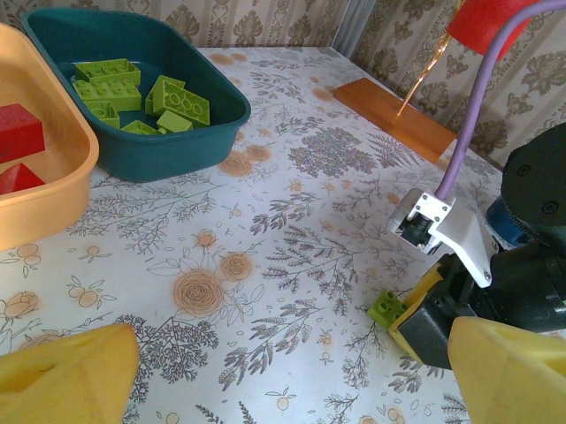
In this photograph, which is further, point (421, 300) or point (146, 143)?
point (146, 143)

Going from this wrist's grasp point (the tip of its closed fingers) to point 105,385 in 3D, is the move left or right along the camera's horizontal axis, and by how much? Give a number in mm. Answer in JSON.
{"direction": "left", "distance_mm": 44}

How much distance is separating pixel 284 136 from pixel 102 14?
26.1 centimetres

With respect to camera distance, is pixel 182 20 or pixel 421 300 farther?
pixel 182 20

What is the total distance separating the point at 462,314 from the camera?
217 mm

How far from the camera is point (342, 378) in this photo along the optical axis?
0.264 m

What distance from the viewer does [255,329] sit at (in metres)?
0.269

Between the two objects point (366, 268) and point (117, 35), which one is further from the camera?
point (117, 35)

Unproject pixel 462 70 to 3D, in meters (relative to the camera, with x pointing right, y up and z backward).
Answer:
(0.348, 0.281, -0.674)

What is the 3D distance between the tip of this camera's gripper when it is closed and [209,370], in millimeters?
171

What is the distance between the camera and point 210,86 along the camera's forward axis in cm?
40.9

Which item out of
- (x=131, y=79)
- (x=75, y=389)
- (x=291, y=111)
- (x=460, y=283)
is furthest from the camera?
(x=291, y=111)

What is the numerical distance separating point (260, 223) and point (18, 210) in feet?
0.643

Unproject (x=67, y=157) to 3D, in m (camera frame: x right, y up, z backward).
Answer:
(-0.197, 0.049, -0.307)

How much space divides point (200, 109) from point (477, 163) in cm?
49.9

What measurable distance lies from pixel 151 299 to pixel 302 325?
0.121 metres

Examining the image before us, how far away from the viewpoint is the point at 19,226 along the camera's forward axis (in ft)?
0.742

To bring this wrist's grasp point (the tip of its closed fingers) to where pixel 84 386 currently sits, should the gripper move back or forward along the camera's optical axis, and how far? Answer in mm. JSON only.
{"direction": "back", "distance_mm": 22}

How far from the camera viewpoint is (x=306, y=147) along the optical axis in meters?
0.471

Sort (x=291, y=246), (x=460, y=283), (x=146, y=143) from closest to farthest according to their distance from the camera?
(x=460, y=283) < (x=146, y=143) < (x=291, y=246)

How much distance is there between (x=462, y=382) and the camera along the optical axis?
0.288ft

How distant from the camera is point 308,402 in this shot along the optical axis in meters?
0.244

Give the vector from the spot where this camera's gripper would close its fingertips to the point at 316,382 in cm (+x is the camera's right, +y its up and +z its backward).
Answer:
(2.1, -9.3, -16.1)

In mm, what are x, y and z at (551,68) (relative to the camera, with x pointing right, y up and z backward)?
(446, 243, -574)

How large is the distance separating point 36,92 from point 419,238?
37.2 centimetres

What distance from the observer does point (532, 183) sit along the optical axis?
6.51 inches

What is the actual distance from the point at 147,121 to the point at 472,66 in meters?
0.611
